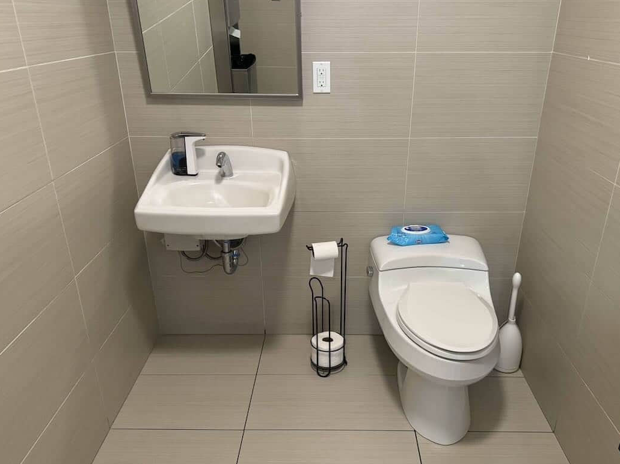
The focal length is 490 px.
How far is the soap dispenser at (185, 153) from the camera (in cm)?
179.1
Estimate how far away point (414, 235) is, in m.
1.918
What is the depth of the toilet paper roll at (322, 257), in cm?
183.5
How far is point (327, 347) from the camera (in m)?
2.027
